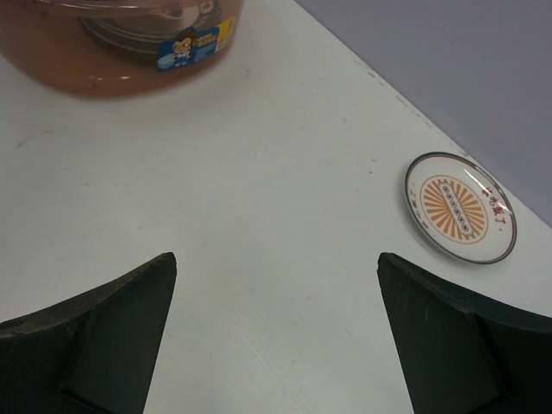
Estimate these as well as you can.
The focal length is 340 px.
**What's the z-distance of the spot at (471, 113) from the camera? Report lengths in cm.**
approx. 58.6 cm

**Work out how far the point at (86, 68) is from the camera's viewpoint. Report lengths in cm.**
approx. 44.2 cm

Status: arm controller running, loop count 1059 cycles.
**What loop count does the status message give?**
1059 cycles

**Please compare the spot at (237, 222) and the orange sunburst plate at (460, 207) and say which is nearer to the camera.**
the spot at (237, 222)

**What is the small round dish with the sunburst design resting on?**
On the white table

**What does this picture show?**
Two dark gripper fingers reach over a white tabletop holding a small round dish with an orange design and part of a brownish see-through container.

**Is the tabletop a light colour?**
Yes, the tabletop is white.

